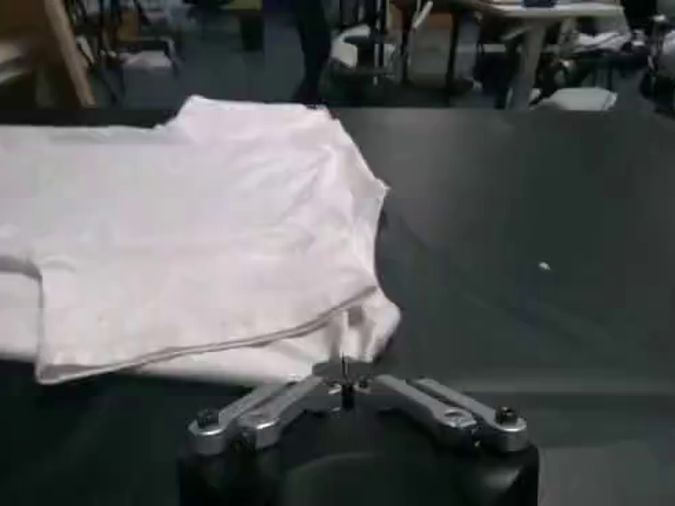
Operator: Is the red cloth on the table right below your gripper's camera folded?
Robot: The cloth on the table is folded, but it's white or pale pinkish, not red.
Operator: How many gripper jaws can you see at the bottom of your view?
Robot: Two
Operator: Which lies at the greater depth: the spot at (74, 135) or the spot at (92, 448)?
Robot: the spot at (74, 135)
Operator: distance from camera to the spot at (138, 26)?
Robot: 478.7 cm
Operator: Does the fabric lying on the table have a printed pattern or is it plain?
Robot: It looks plain, with only some soft creases and no visible print.
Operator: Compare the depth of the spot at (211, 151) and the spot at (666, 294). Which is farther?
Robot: the spot at (211, 151)
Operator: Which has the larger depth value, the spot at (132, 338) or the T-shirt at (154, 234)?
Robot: the T-shirt at (154, 234)
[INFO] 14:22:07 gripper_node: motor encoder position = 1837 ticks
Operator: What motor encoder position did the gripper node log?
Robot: 1837 ticks
